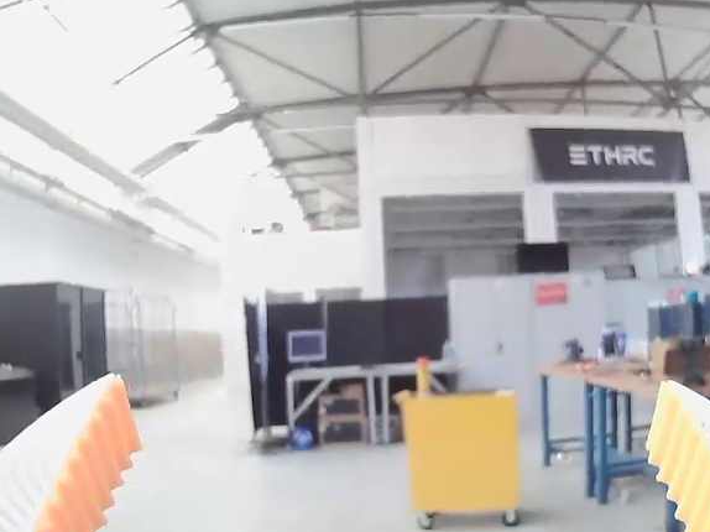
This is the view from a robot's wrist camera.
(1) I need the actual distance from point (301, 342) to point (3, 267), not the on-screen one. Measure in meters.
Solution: From point (301, 342) to point (3, 267) it is 3.832m.
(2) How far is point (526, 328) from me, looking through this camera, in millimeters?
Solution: In camera coordinates, point (526, 328) has a depth of 7386mm.
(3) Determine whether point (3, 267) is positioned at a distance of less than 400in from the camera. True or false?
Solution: true
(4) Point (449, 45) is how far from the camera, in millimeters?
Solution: Point (449, 45) has a depth from the camera of 5763mm.
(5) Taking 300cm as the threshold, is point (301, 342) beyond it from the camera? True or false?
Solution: true
